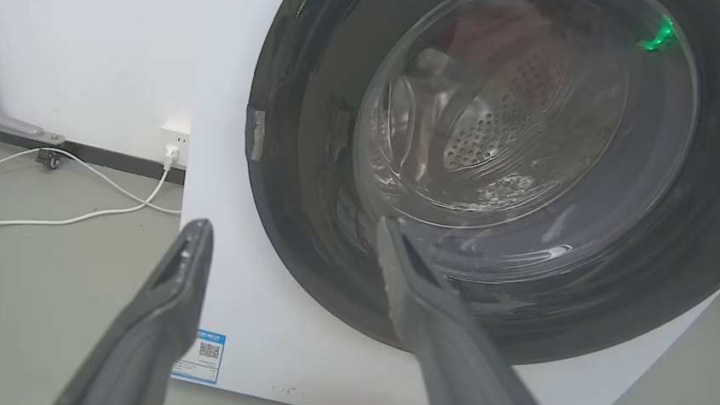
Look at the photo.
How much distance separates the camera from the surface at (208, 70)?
0.368m
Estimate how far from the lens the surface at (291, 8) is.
0.329m
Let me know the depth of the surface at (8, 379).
0.544m
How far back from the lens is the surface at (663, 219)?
0.442m
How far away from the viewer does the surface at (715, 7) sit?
0.341m
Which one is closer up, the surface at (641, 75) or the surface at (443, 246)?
the surface at (641, 75)
